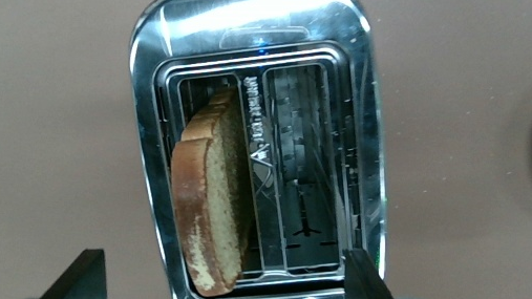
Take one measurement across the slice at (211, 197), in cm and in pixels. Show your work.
Actual span: about 11.3 cm
Opposite edges: (201, 109), (223, 293)
Span in pixels = sqrt((223 - 201)^2 + (293 - 109)^2) = 185 px
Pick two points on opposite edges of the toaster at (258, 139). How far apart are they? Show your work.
Actual span: about 14.8 cm
Opposite edges: (142, 154), (380, 125)
Span in pixels = sqrt((380 - 142)^2 + (154 - 125)^2) = 240 px
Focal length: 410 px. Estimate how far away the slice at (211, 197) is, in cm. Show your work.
Depth = focal length * actual span / span in pixels = 410 * 11.3 / 185 = 25.0 cm
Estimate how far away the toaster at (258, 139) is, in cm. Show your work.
Depth = focal length * actual span / span in pixels = 410 * 14.8 / 240 = 25.3 cm
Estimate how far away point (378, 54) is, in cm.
41.9
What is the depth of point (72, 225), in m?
0.466
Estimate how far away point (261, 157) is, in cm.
25.5
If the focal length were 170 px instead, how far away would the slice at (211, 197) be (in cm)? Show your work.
Depth = focal length * actual span / span in pixels = 170 * 11.3 / 185 = 10.4 cm
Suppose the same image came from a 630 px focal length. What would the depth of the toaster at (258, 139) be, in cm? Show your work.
Depth = focal length * actual span / span in pixels = 630 * 14.8 / 240 = 38.9 cm
